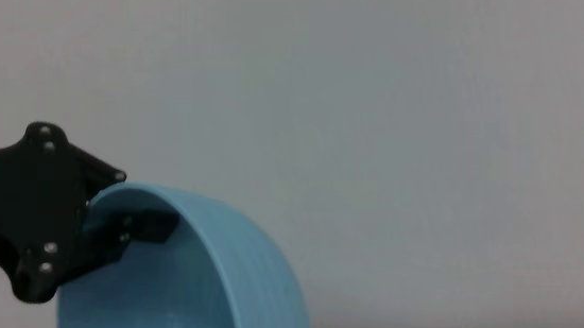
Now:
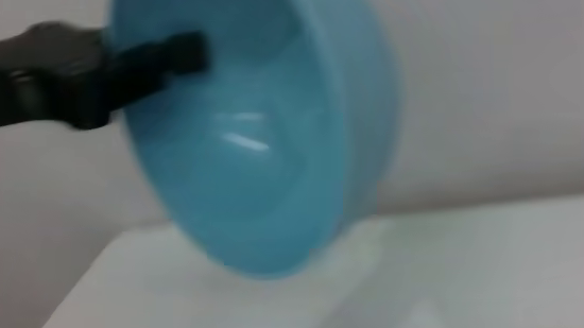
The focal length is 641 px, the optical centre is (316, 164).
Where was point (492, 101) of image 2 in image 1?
[355, 265]
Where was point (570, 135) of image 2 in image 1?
[414, 306]
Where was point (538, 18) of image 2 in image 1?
[396, 203]
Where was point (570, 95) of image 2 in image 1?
[416, 270]
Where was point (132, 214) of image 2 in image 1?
out of view
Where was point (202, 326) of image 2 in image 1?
out of view
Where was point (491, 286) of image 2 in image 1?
out of view
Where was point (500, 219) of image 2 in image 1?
out of view
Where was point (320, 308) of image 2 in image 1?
out of view
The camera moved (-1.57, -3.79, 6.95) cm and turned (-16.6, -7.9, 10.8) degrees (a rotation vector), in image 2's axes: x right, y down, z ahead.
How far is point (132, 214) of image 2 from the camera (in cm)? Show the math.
Same point in image 1: out of view, so can't triangulate
Depth by eye ≈ 74.3 cm
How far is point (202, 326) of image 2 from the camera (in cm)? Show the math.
Same point in image 1: out of view, so can't triangulate
Depth by eye ≈ 54.9 cm
